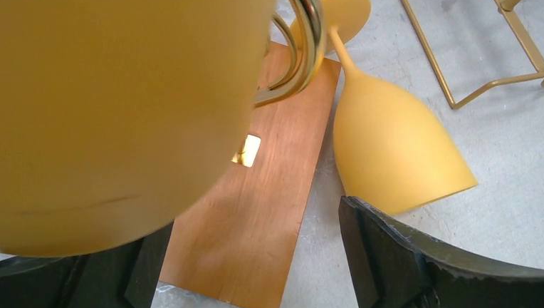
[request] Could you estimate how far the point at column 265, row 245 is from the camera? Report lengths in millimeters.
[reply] It's 228 mm away.
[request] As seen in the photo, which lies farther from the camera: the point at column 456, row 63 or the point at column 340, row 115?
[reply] Probably the point at column 456, row 63.
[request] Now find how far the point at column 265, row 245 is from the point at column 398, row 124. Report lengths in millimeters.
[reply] I'd say 127 mm.
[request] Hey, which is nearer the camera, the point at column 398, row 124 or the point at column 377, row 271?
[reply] Going with the point at column 377, row 271.
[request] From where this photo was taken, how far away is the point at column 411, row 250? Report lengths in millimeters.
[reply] About 81 mm.
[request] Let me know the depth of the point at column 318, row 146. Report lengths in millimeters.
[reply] 256 mm.
